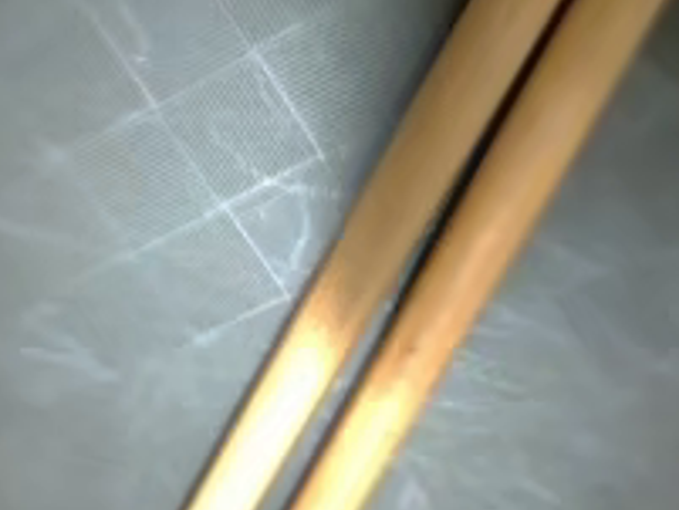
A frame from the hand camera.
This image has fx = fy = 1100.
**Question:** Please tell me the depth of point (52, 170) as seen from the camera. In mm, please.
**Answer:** about 122 millimetres

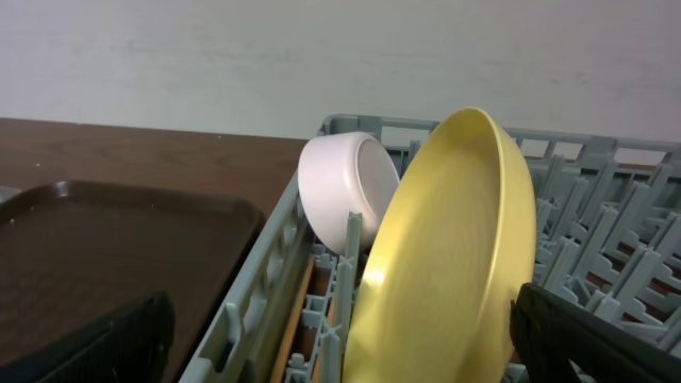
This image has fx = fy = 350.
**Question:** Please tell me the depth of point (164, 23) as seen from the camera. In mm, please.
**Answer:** about 545 millimetres

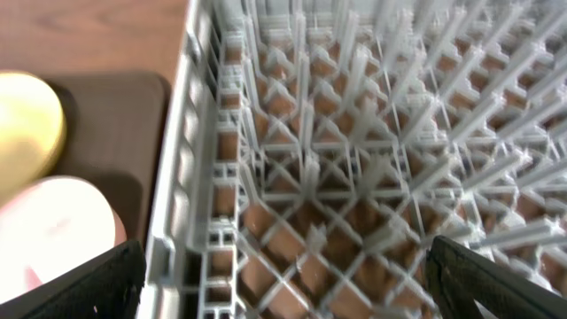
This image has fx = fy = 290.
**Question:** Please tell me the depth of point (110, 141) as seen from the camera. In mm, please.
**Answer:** about 332 millimetres

